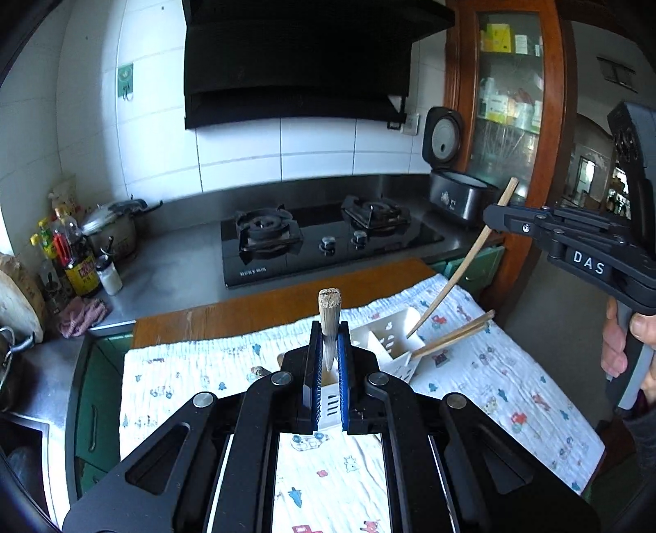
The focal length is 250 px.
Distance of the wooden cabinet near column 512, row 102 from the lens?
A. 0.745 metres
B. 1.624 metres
A
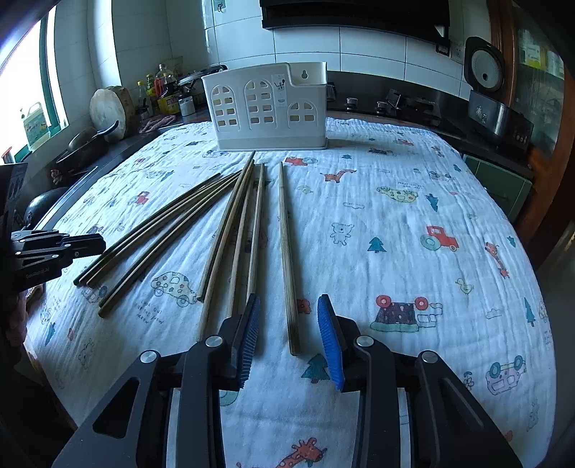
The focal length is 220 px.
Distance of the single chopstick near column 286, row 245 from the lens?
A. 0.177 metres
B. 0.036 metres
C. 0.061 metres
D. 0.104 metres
A
